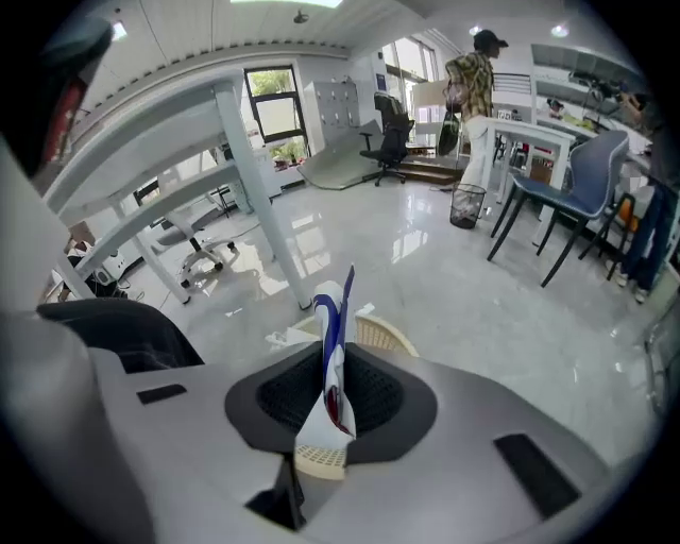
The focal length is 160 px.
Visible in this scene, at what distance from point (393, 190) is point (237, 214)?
236.5 cm

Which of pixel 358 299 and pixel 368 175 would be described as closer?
pixel 358 299

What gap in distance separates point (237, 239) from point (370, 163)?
235.0 cm

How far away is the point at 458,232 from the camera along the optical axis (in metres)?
0.913

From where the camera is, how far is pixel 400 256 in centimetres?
82.7

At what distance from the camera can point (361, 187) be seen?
81.72 inches

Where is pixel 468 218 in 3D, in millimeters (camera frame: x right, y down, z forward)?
(904, -325, 901)

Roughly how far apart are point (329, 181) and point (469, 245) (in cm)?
212.6

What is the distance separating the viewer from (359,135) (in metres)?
2.555

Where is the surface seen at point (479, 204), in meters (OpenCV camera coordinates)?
(0.956, -0.408, 0.825)

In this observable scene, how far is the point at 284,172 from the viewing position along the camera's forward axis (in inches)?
108.43

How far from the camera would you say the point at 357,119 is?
2.500 m

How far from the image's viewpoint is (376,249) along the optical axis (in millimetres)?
919

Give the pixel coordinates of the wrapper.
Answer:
(329, 315)

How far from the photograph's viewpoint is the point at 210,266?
1109 mm

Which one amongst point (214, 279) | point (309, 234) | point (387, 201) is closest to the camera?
point (214, 279)

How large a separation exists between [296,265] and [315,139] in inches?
115.91

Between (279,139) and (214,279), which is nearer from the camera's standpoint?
(214,279)
